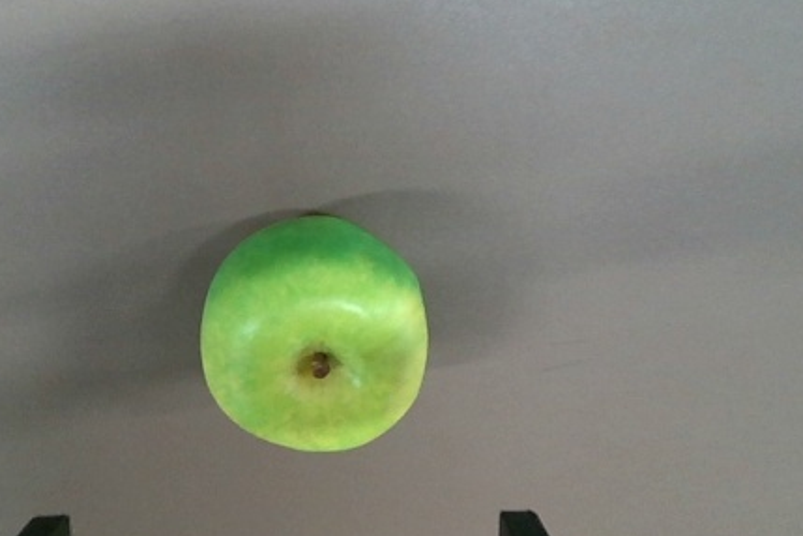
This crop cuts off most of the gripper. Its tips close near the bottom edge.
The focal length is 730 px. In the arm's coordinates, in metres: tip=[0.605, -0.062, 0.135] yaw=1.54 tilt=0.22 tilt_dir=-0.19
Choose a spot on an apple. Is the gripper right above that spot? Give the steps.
Apple: pixel (315, 336)
Going straight down, the gripper lands at: (306, 362)
Offset right in the image ≈ 0.004 m
Offset up in the image ≈ 0.011 m
Image right, in the arm's axes = (cos(yaw), sin(yaw)) = (cos(1.54), sin(1.54)) = (0.031, 1.000)
Image up, in the arm's axes = (-sin(yaw), cos(yaw)) = (-1.000, 0.031)
Move = offset right · image right + offset up · image up = 0.004 · (0.031, 1.000) + 0.011 · (-1.000, 0.031) = (-0.011, 0.004) m
Goal = tip + move = (0.605, -0.062) + (-0.011, 0.004) = (0.594, -0.058) m
Length of the move = √((-0.011)² + 0.004²) = 0.012 m
Lined up (within 0.02 m)? 0.012 < 0.02, so yes
